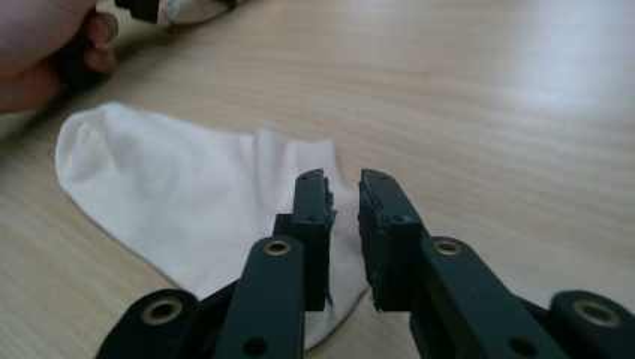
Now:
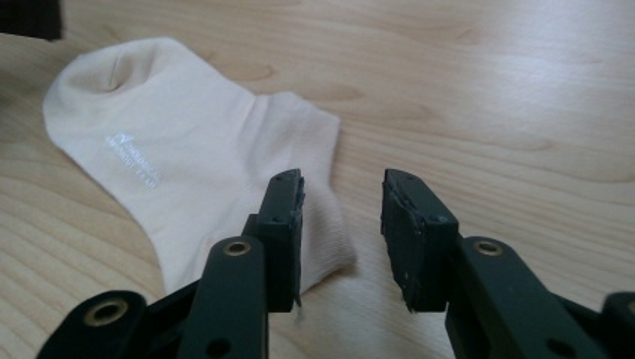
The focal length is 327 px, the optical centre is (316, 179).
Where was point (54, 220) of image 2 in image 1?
[275, 68]
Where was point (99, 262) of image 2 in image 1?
[319, 80]
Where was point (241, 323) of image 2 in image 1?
on the gripper
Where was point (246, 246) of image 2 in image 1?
on the gripper
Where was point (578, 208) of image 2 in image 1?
out of view
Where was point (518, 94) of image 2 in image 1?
out of view
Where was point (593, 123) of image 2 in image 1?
out of view
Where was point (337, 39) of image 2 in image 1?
out of view
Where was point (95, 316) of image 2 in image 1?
on the gripper
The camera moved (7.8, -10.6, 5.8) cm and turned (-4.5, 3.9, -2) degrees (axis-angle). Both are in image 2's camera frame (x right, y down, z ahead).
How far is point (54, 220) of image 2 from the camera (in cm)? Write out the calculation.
Match in image 1: (275, 68)
Lens distortion: small
With the camera's turn undone = (275, 68) rotated by (4.5, -3.9, 2) degrees = (255, 35)
Shift in x = 255 - 54 = 201 px
Pixels from centre = 255 - 316 = -61 px
Depth = (focal length * move right - pixels from centre * move ahead) / shift = (327 * 7.8 - (-61) * 5.8) / 201 = (2550.6 - (-353.8)) / 201 = 2904.4 / 201 = 14.4 cm
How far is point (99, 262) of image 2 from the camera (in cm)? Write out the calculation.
Match in image 1: (319, 80)
Lens distortion: small
With the camera's turn undone = (319, 80) rotated by (4.5, -3.9, 2) degrees = (301, 51)
Shift in y = 51 - 262 = -211 px
Pixels from centre = 51 - 179 = -128 px
Depth = (focal length * move down - pixels from centre * move ahead) / shift = (327 * (-10.6) - (-128) * 5.8) / (-211) = (-3466.2 - (-742.4)) / (-211) = -2723.8 / (-211) = 12.9 cm
